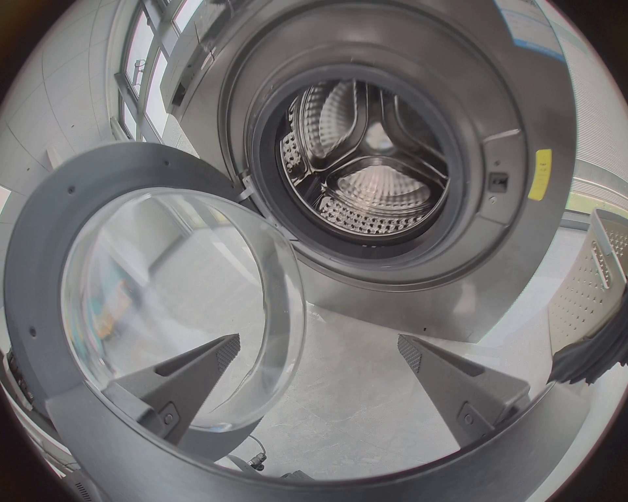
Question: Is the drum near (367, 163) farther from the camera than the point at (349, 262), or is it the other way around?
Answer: The drum near (367, 163)

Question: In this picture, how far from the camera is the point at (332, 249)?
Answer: 34.8 centimetres

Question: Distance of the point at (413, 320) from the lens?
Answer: 36.9 centimetres

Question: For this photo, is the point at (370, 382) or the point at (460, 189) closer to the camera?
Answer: The point at (460, 189)

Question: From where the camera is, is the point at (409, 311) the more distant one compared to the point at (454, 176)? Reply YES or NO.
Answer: YES

